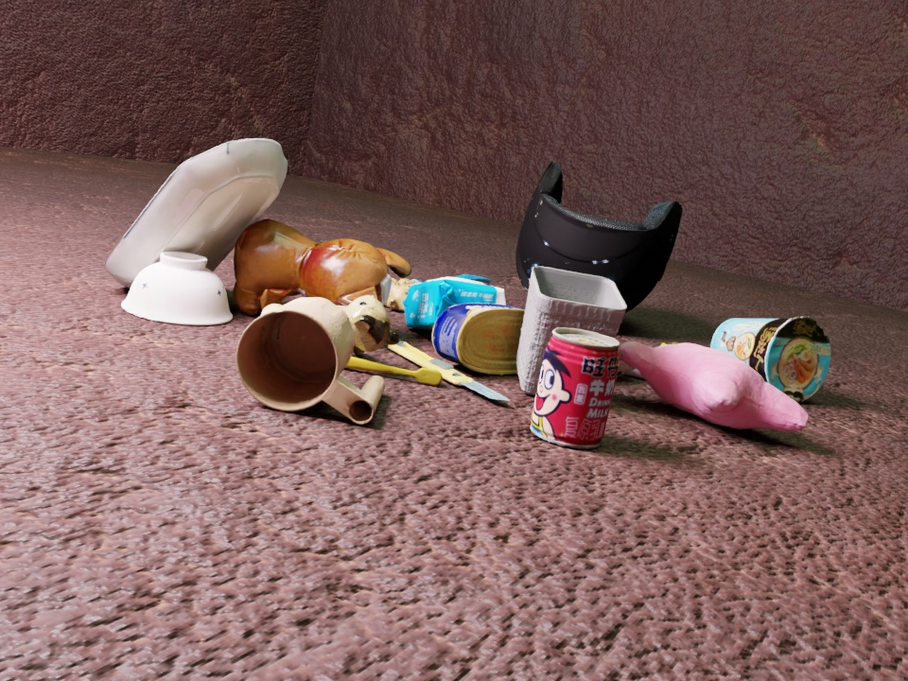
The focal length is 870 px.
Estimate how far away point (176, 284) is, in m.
0.93
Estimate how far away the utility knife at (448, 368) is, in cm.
90.8
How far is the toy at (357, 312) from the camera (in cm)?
89.8
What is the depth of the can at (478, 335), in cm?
96.3
